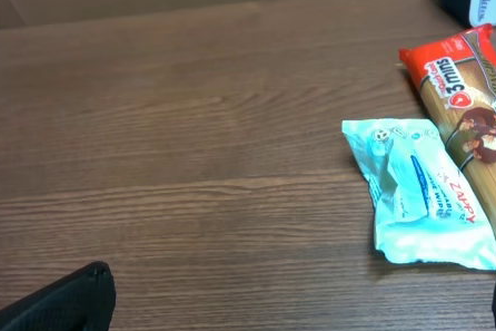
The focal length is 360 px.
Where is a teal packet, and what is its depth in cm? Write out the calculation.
Pixel: (433, 226)
Edge pixels: (374, 208), (468, 182)
Apparent size = √((468 − 374)² + (208 − 182)²) = 98 px
Physical size ≈ 6.8 cm
Depth = focal length × physical size ÷ apparent size = 360 × 6.8 ÷ 98 = 25.0 cm
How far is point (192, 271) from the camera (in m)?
0.252
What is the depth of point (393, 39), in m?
0.447
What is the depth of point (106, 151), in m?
0.351
